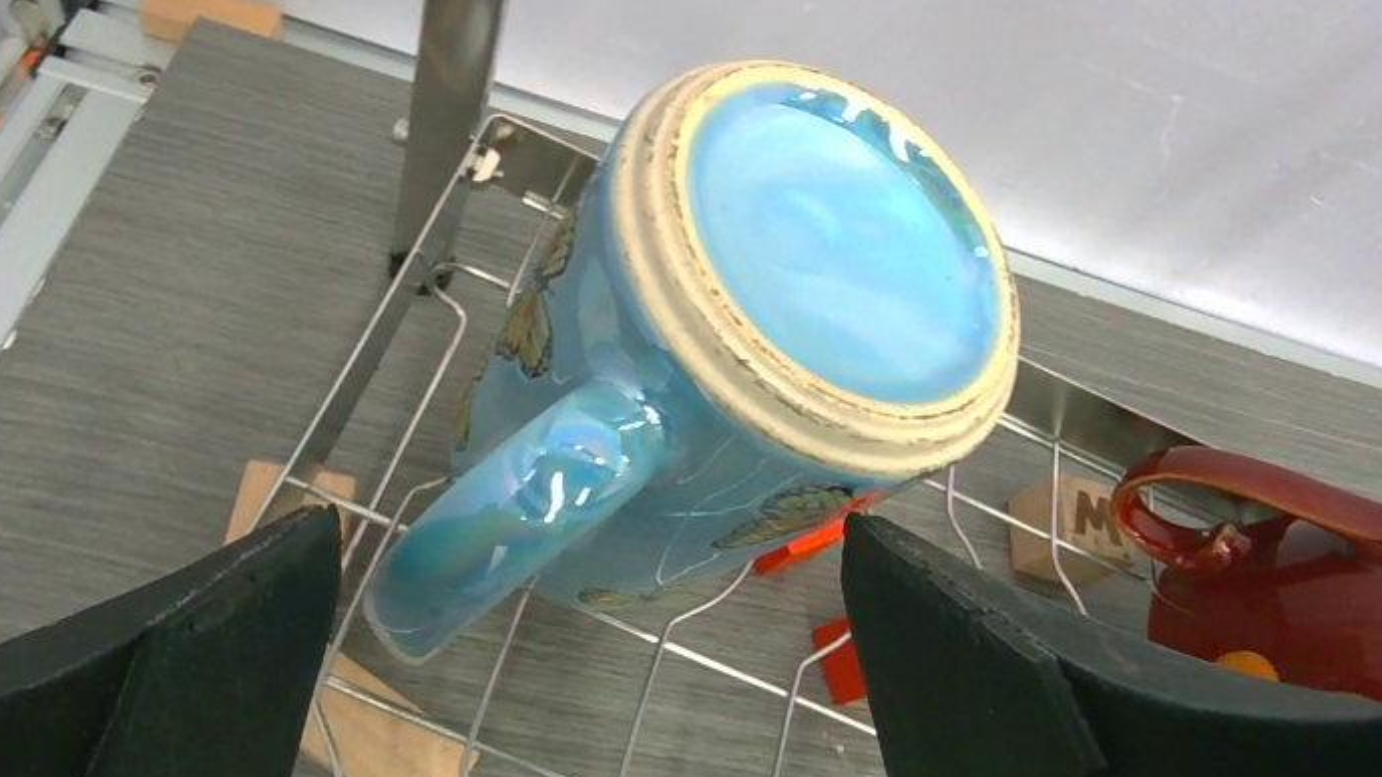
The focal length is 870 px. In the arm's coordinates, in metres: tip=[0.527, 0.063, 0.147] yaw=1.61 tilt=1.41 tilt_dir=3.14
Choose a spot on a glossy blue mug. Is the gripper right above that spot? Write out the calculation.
Glossy blue mug: at (756, 340)
Spot straight below the gripper: (586, 510)
Offset right in the picture ~ 0.014 m
Offset up in the picture ~ 0.011 m
Picture right, in the arm's axes = (cos(yaw), sin(yaw)) = (cos(1.61), sin(1.61)) = (-0.039, 0.999)
Picture up, in the arm's axes = (-sin(yaw), cos(yaw)) = (-0.999, -0.039)
Move = offset right * picture right + offset up * picture up = 0.014 * (-0.039, 0.999) + 0.011 * (-0.999, -0.039) = (-0.012, 0.014) m
Target = tip + move = (0.527, 0.063) + (-0.012, 0.014) = (0.515, 0.077) m
Distance to move = sqrt((-0.012)**2 + 0.014**2) = 0.018 m
Lined up (within 0.02 m)? 0.018 < 0.02, so yes
